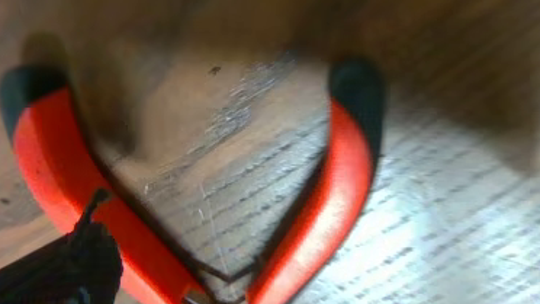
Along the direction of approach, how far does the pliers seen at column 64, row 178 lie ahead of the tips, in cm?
Approx. 1.8 centimeters
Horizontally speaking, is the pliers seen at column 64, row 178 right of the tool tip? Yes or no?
No
